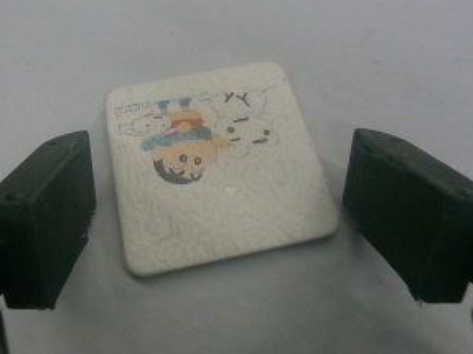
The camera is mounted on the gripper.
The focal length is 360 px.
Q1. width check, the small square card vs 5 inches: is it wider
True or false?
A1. False

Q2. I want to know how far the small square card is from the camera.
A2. Its depth is about 3.9 inches.

